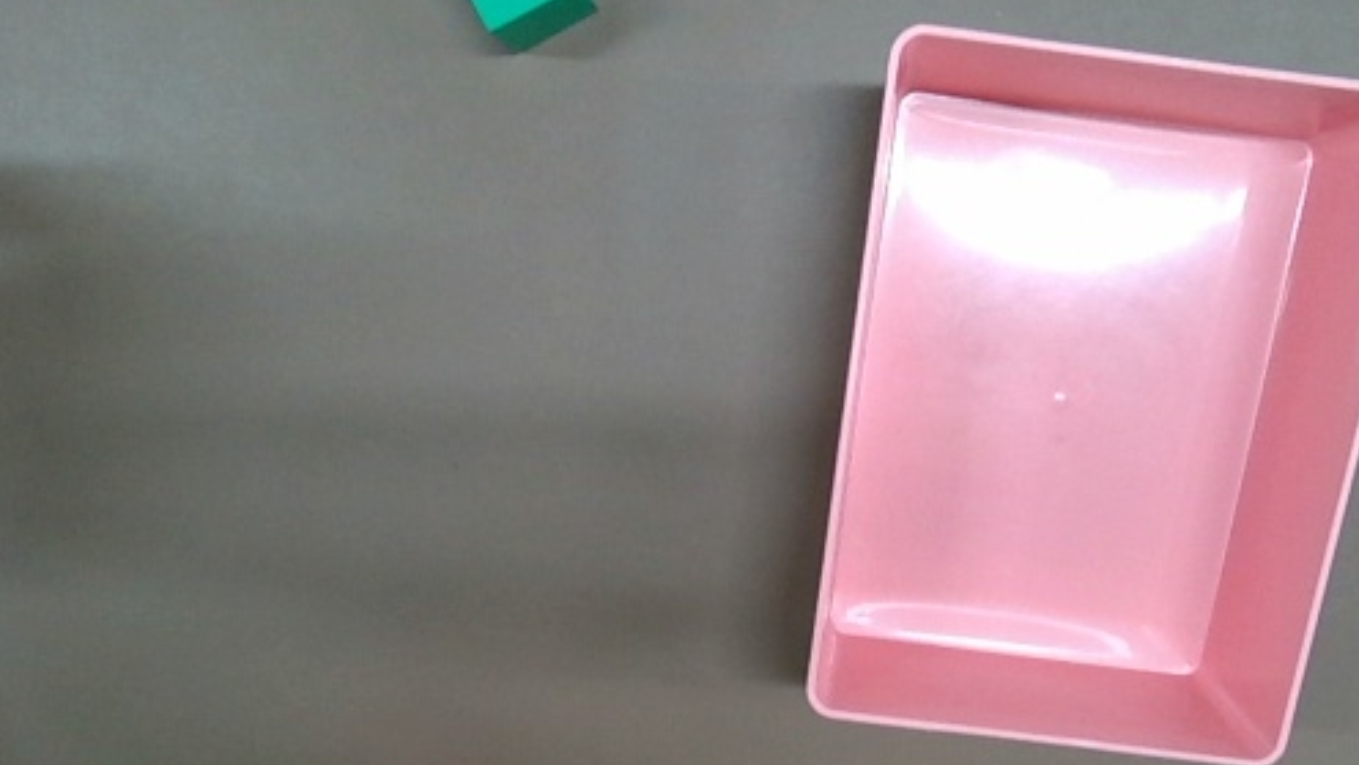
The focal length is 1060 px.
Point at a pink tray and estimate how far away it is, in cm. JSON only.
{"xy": [1135, 256], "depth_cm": 56.7}
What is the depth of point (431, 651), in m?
0.639
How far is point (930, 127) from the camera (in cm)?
55.4
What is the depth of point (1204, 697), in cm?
59.7
